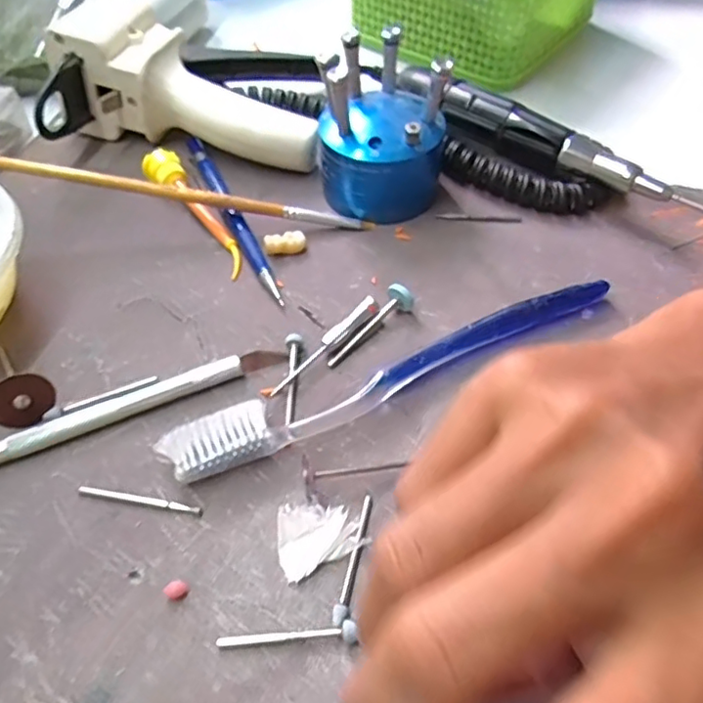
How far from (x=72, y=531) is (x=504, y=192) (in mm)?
239

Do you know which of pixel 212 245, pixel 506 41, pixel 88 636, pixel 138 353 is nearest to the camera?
pixel 88 636

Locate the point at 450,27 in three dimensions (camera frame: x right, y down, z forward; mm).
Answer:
(59, -194, 357)

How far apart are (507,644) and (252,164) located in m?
0.272

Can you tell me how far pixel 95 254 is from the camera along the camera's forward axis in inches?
11.21

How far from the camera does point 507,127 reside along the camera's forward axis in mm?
297

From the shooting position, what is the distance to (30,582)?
19.0 centimetres

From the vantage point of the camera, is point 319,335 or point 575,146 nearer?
point 319,335

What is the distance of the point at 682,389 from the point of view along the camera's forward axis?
0.489 feet

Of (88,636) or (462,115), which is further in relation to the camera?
(462,115)

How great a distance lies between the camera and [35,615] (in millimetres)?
184

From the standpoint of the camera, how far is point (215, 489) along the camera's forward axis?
210 mm

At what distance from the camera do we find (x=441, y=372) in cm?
23.8

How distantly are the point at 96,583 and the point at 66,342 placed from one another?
105mm

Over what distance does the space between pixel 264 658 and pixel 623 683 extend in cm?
11.0

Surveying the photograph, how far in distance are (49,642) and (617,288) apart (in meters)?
0.252

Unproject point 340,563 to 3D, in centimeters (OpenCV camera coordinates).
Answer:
(-0.4, 6.8, 19.3)

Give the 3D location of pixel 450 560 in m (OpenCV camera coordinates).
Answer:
(0.019, 0.039, 0.114)

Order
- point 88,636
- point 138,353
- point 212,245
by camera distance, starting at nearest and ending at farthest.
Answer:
point 88,636 < point 138,353 < point 212,245

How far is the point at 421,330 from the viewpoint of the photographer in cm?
25.2

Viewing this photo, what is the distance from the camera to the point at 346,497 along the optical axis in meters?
0.208

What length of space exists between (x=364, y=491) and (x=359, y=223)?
0.137 metres

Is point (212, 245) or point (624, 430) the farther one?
point (212, 245)
